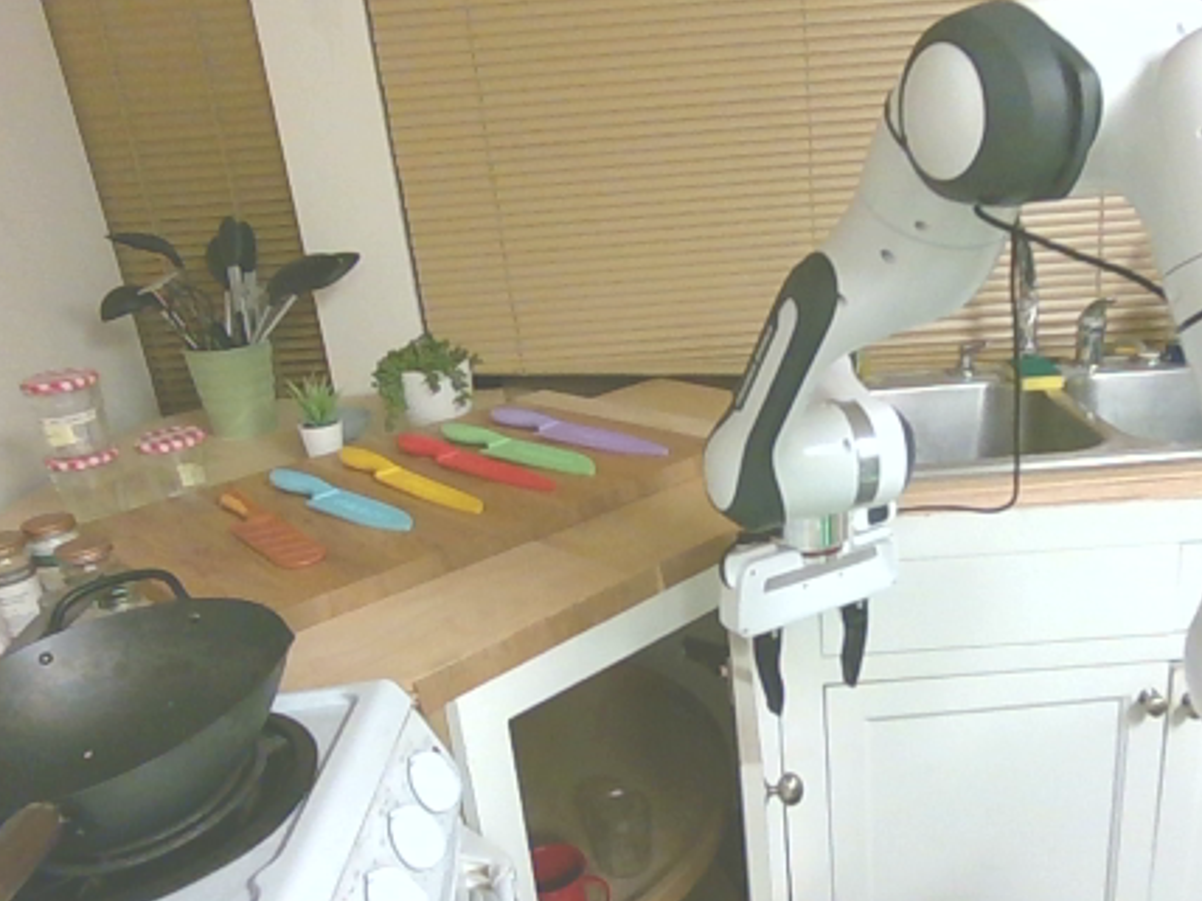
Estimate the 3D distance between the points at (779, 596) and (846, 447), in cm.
19.4
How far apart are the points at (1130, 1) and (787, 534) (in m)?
0.553
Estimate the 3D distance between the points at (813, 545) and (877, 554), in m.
0.104
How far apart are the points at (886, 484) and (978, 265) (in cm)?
23.0
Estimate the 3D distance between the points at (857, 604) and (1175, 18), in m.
0.641
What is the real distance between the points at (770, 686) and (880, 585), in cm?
15.0
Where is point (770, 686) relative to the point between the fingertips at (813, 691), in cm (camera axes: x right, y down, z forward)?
-4.4, -1.0, -3.1
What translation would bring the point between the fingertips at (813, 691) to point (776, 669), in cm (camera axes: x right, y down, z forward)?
-3.9, -2.9, -5.1
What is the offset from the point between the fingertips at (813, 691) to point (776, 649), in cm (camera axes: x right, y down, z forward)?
-4.0, -4.9, -5.7
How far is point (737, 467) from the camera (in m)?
0.891
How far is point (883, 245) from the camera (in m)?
0.752
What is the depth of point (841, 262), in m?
0.778
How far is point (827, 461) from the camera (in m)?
0.907
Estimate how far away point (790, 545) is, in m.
1.039
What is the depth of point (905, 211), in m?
0.723
